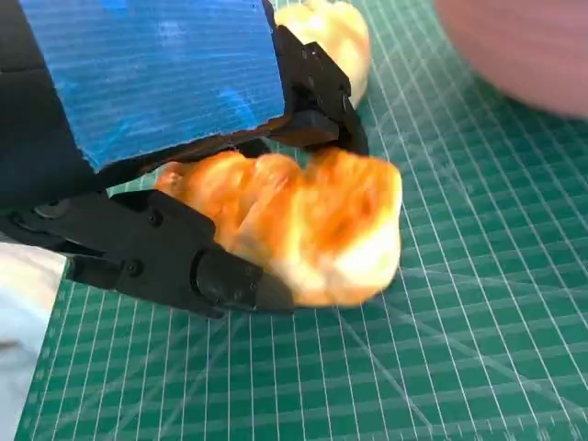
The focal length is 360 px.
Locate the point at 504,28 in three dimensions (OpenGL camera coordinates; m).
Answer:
(0.079, 0.072, -0.132)

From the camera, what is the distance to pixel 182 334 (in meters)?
0.158

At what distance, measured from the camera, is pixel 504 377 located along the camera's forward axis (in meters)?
0.124

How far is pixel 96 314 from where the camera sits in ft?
0.565

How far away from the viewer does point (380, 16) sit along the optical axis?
0.856 feet

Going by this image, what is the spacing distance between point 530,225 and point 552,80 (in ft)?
0.190

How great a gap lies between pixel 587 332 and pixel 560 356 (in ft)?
0.045

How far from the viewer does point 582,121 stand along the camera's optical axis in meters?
0.176

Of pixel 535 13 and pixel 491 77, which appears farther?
pixel 491 77

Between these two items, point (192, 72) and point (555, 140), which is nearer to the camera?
point (192, 72)

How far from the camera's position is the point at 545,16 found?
0.116 metres

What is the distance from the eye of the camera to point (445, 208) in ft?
0.542

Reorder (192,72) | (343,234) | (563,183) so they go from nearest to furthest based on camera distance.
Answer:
(192,72) → (343,234) → (563,183)

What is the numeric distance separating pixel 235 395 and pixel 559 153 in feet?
0.594

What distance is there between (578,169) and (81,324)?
0.243 meters

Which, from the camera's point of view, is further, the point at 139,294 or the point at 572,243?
the point at 572,243

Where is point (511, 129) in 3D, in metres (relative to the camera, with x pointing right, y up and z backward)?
(0.111, 0.048, -0.182)

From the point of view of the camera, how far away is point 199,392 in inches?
5.62

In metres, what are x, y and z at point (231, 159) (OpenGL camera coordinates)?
(-0.022, 0.023, -0.129)

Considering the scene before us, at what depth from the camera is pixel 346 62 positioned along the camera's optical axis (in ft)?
0.586

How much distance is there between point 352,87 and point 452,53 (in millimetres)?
85

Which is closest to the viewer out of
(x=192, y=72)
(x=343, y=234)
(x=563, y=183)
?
(x=192, y=72)

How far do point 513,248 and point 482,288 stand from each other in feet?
0.076
